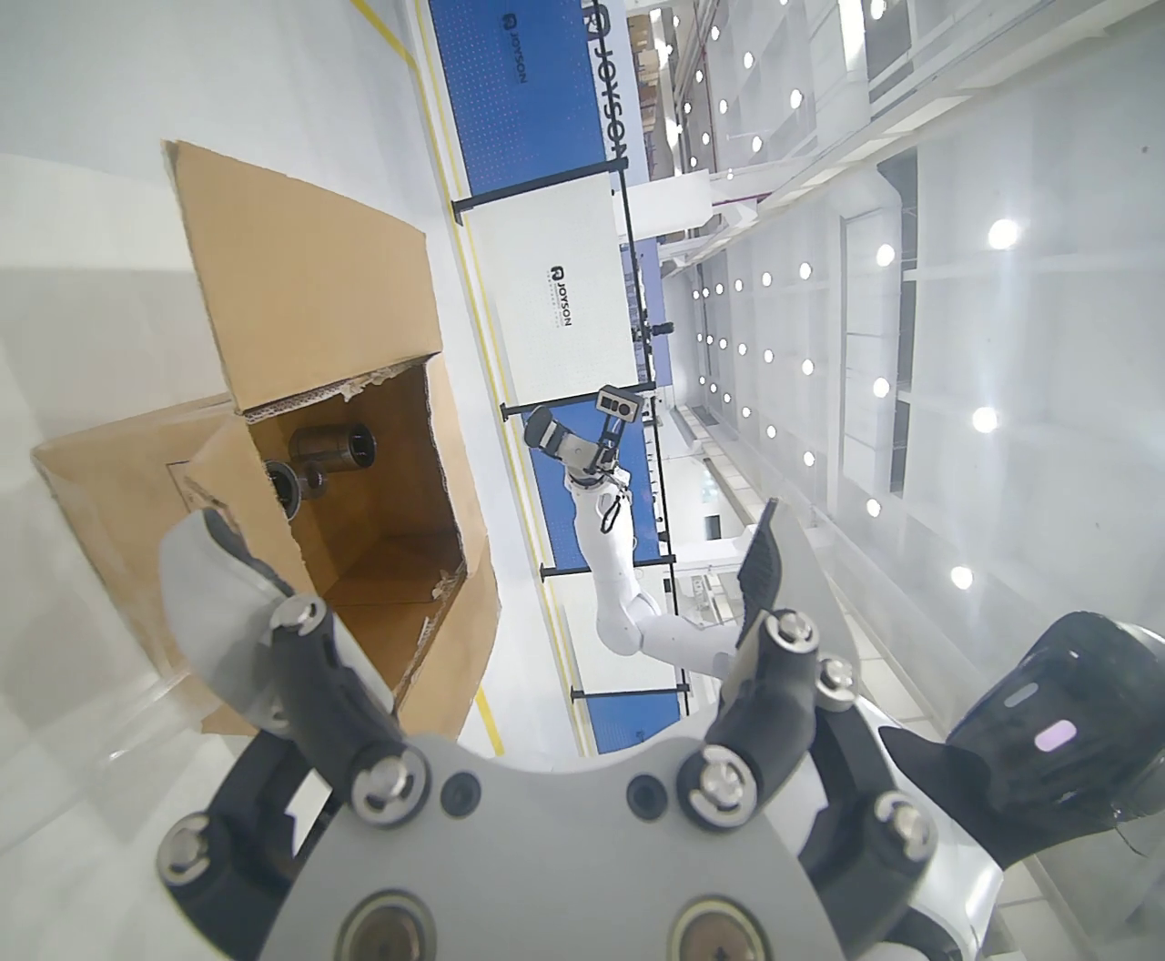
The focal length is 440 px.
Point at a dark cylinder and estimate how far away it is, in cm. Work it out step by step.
Location: (333, 445)
Opposite edges: (331, 425), (333, 472)
Size in pixels = √((333 − 331)² + (472 − 425)²) = 47 px
True size ≈ 4.7 cm
Depth = focal length × true size / size in pixels = 440 × 4.7 / 47 = 44.0 cm
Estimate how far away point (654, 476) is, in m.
3.360
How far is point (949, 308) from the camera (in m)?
4.307
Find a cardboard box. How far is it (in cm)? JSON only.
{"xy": [317, 288], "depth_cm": 25.7}
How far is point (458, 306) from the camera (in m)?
2.718
